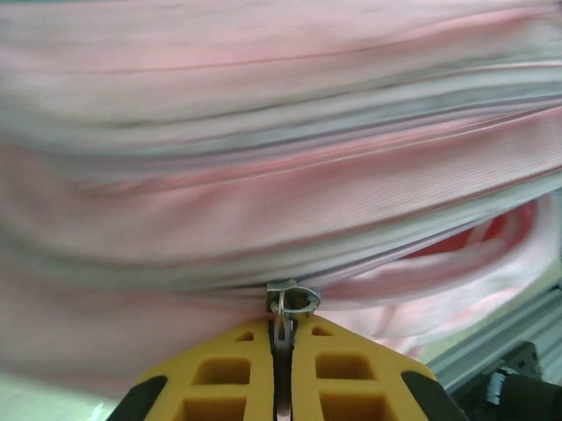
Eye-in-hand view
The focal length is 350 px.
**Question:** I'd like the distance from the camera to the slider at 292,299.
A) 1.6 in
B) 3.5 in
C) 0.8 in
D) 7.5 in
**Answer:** B)

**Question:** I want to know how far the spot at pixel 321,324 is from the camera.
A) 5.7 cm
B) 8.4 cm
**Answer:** B)

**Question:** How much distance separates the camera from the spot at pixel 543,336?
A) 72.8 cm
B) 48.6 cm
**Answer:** B)

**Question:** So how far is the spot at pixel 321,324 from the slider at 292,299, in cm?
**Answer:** 0.9 cm.

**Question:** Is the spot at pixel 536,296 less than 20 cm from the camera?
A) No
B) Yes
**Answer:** A)

